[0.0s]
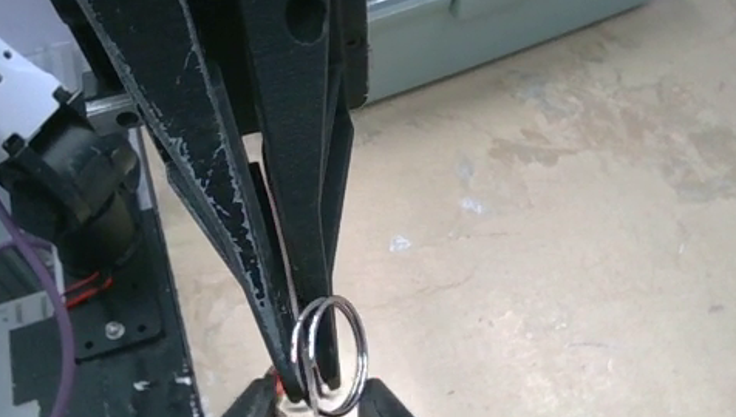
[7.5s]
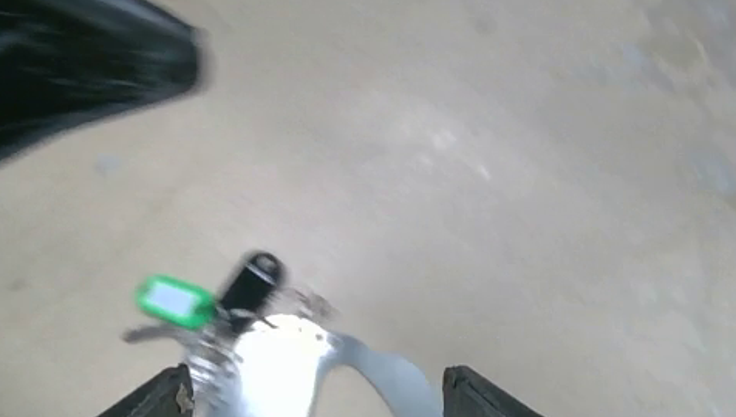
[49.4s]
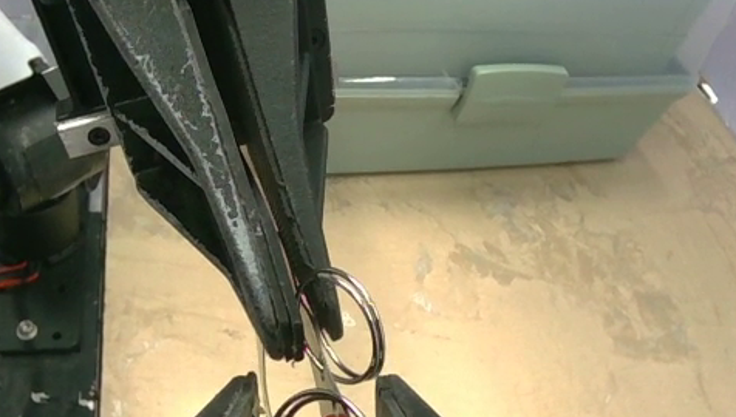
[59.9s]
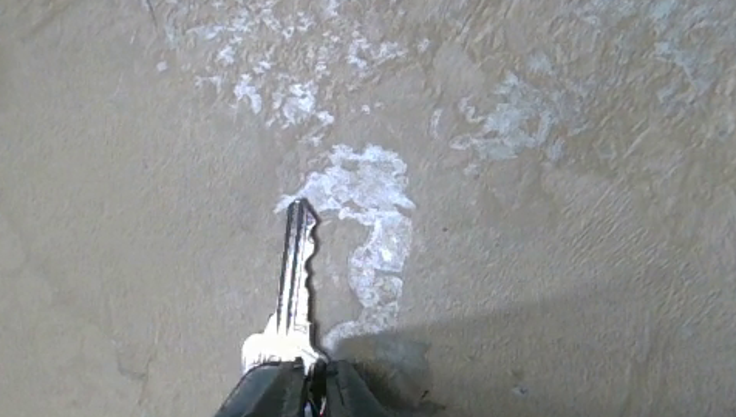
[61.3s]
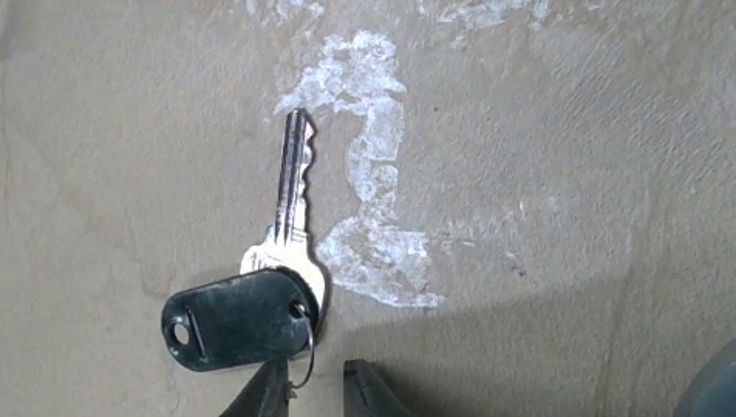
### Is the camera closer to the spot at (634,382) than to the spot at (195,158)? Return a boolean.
true

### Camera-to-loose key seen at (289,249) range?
158 mm

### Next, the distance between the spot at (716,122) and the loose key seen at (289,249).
91 mm

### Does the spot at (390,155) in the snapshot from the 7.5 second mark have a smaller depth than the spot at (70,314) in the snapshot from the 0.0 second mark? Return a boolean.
true

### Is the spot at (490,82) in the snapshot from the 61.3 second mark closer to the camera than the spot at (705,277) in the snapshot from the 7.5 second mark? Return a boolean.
true

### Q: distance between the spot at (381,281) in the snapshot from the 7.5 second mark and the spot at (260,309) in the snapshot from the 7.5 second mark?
64 mm

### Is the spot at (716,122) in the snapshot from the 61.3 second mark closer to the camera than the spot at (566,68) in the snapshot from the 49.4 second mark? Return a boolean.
true

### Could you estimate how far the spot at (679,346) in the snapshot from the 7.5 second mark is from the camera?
294 mm

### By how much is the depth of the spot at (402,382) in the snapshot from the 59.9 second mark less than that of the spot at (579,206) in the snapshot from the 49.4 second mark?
531 mm

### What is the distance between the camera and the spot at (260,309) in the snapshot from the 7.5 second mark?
341 mm

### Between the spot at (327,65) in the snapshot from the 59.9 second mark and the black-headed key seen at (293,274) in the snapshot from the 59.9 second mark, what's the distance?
47 mm

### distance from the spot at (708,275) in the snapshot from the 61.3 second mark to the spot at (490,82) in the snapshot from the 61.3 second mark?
49 mm

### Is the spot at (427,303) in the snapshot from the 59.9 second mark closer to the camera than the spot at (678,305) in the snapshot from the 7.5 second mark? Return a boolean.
true

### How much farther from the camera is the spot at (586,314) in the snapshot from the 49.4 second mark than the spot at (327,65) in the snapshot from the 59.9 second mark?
435 mm

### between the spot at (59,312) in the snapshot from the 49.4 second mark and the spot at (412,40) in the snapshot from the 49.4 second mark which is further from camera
the spot at (412,40) in the snapshot from the 49.4 second mark

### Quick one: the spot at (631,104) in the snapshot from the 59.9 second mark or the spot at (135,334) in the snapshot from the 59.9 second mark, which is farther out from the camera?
the spot at (135,334) in the snapshot from the 59.9 second mark

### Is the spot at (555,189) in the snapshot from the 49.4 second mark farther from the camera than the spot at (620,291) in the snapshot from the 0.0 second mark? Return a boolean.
true

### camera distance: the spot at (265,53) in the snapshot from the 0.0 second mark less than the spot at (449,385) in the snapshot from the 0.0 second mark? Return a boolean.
true

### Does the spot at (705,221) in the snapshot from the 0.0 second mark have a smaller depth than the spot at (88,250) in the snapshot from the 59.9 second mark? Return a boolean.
false

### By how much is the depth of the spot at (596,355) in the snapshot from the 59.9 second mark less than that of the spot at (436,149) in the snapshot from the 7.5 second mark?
228 mm

